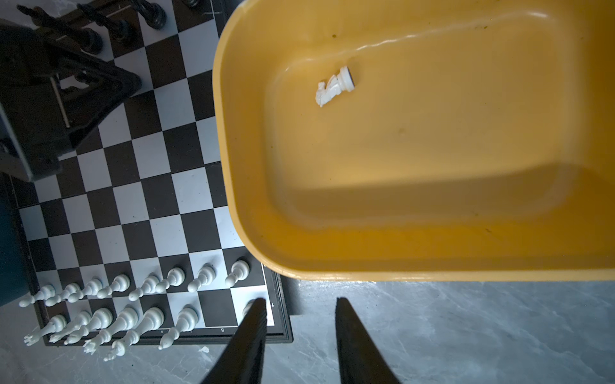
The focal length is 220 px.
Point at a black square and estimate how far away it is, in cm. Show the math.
Pixel: (199, 224)
Edges: (197, 211), (204, 250)
Apparent size = √((204 - 197)² + (250 - 211)²) = 40 px
Physical size ≈ 3.5 cm
Depth = focal length · physical size / apparent size = 220 · 3.5 / 40 = 19.2 cm
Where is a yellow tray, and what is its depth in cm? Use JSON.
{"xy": [447, 175], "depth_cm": 16.7}
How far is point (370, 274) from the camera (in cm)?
12.4
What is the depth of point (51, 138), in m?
0.128
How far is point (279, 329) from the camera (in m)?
0.193
